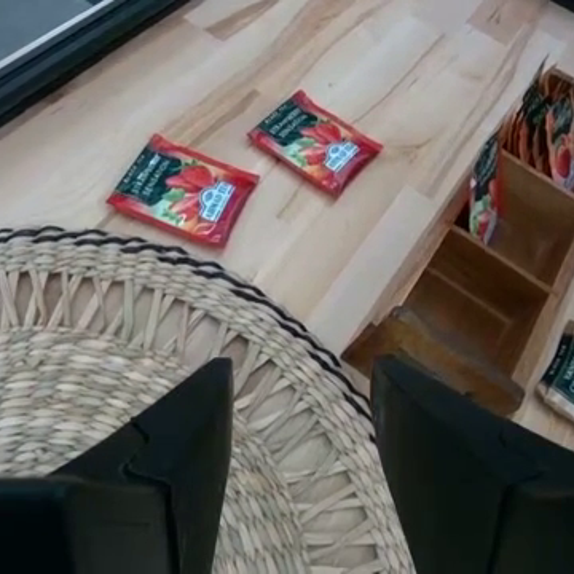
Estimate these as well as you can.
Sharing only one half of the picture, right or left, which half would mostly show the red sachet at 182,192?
left
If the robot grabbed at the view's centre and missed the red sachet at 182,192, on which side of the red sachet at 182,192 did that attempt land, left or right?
right
